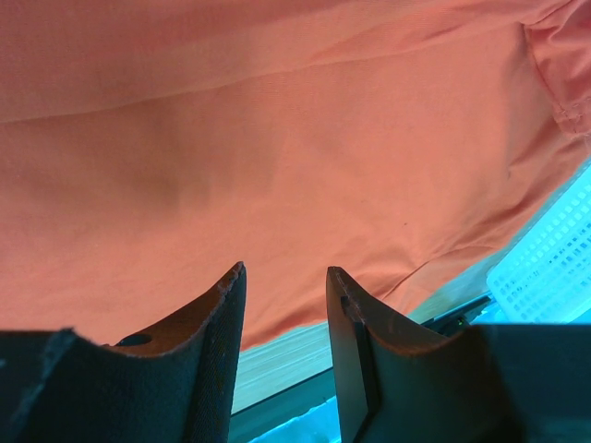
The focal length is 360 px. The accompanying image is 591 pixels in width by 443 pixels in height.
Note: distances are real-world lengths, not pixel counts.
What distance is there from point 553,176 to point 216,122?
13.56 inches

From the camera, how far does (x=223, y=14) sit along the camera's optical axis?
10.9 cm

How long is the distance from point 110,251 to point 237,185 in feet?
0.203

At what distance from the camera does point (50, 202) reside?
0.416 ft

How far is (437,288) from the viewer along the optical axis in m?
0.436

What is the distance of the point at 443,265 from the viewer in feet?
1.233

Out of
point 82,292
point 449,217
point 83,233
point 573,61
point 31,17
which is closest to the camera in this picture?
point 31,17

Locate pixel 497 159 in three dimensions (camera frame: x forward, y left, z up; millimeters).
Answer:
(283, -158, 51)

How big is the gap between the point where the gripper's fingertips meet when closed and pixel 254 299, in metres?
0.101

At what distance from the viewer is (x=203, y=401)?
0.232 feet

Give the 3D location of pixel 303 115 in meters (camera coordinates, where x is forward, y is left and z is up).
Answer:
(0.159, -0.003, 0.047)

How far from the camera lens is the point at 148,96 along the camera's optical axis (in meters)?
0.116

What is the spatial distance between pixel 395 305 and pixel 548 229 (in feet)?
0.747

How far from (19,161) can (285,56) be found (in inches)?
3.73

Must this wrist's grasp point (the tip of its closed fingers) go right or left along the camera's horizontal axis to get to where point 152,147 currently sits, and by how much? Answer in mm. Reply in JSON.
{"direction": "left", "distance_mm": 49}

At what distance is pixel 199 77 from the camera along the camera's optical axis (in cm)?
12.0

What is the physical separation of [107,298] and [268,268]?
0.090m

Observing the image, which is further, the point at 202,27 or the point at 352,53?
the point at 352,53

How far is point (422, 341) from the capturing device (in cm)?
6.9

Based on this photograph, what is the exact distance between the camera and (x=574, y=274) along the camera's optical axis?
419mm

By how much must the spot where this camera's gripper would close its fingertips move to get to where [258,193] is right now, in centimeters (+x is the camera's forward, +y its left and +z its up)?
(2.7, 1.5, 3.3)

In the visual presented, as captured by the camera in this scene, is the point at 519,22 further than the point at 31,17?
Yes

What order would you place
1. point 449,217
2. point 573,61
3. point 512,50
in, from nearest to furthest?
point 512,50 → point 573,61 → point 449,217

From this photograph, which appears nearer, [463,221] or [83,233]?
[83,233]

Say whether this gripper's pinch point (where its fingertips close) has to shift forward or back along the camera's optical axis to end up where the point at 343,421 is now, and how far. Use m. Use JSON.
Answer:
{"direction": "back", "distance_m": 0.051}

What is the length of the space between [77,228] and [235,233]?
0.073 meters

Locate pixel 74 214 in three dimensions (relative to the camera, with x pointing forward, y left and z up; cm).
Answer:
(13.5, 8.3, 0.3)
